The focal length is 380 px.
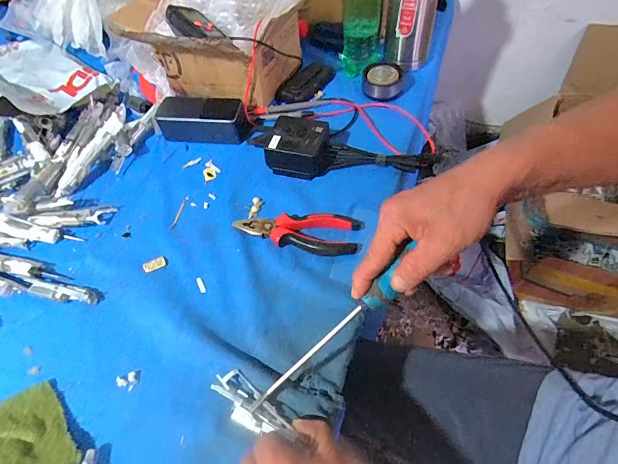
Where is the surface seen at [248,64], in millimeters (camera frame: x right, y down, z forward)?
(-89, -247, 559)

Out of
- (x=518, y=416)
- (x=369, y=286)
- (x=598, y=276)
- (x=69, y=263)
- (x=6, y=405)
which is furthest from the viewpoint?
(x=598, y=276)

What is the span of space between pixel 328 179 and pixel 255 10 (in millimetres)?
335

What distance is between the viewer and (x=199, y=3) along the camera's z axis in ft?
2.161

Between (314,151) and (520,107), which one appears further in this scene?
(520,107)

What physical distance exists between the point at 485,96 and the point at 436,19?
0.455 meters

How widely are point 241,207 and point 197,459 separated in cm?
29.5

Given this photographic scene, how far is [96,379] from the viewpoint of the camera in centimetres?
39.6

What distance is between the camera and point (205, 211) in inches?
20.43

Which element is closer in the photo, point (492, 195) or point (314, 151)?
point (492, 195)

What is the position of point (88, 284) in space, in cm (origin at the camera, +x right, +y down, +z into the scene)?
(-27.1, 6.4, 46.8)

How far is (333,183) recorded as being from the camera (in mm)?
529

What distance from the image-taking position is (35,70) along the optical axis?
2.291 ft

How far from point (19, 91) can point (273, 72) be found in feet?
1.488

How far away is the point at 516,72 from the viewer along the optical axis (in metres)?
0.938

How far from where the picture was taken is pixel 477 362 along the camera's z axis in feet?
1.602

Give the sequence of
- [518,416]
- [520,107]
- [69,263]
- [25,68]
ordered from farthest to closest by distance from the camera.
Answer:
[520,107] > [25,68] > [69,263] > [518,416]

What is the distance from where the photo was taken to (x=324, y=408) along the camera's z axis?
1.184ft

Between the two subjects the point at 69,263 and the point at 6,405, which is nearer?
the point at 6,405

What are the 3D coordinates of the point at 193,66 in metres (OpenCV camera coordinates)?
(-0.181, -0.261, 0.597)

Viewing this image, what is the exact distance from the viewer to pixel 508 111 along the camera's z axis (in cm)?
103.1

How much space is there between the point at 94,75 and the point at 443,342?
98.2 cm

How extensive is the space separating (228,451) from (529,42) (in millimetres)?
1005
